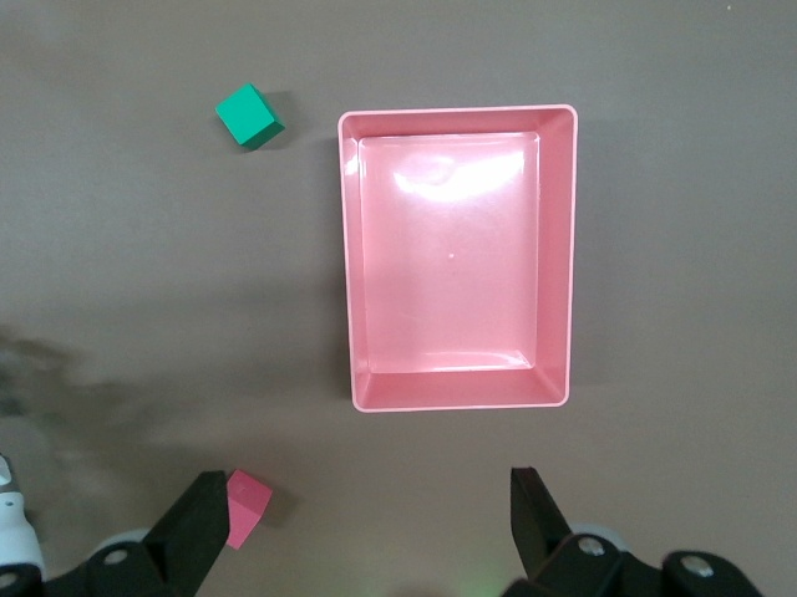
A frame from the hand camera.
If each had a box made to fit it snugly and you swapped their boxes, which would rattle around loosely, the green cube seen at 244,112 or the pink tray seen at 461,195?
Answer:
the green cube
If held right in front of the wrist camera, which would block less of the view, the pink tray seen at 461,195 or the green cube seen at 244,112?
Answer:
the green cube
